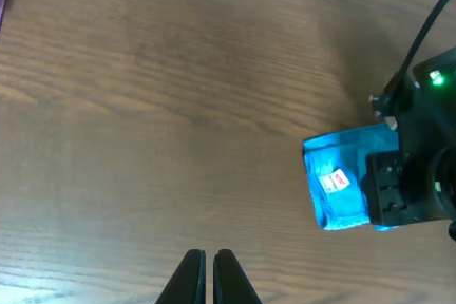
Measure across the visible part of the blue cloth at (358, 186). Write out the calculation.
Actual span: about 10.9 cm
Opposite edges: (347, 130), (366, 223)
Span in the image = sqrt((366 - 347)^2 + (223 - 130)^2) = 95 px
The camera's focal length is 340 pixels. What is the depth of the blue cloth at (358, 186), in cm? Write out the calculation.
Distance = focal length * actual span / span in the image = 340 * 10.9 / 95 = 39.0 cm
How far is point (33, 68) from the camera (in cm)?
35.3
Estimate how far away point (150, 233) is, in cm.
35.8
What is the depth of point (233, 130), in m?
0.401
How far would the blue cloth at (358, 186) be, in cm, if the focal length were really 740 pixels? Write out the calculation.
Distance = focal length * actual span / span in the image = 740 * 10.9 / 95 = 84.9 cm
